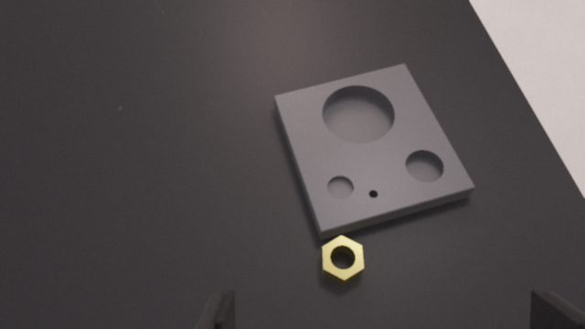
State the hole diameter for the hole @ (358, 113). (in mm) 42
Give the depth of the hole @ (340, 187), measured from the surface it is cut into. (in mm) 3
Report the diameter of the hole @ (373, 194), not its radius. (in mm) 5
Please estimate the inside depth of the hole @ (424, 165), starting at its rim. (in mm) 7
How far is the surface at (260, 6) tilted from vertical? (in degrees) 90
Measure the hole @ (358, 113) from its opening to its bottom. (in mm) 10
